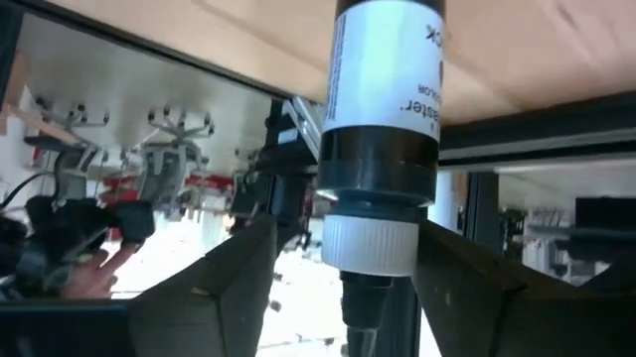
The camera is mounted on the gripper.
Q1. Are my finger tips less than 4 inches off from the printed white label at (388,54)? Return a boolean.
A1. true

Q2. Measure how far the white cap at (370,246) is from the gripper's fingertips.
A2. ~26 millimeters

